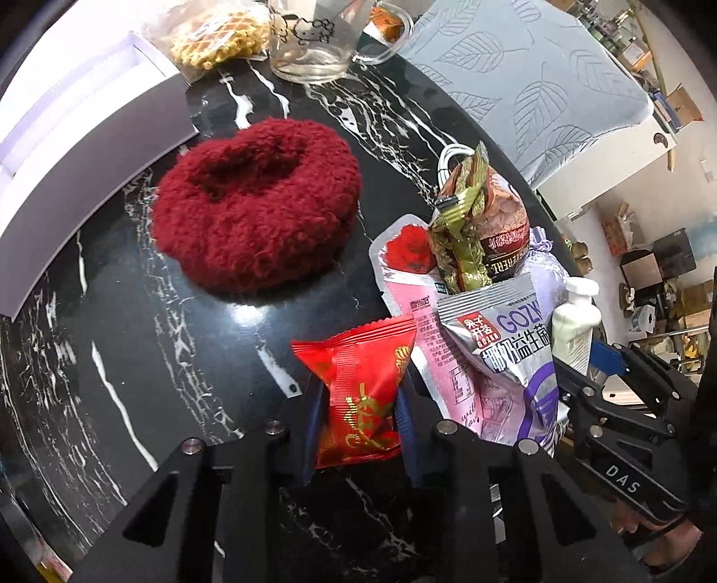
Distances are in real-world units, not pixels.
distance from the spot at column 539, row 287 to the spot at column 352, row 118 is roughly 18cm
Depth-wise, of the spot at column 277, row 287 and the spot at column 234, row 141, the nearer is the spot at column 234, row 141.
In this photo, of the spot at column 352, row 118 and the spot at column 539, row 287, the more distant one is the spot at column 352, row 118.
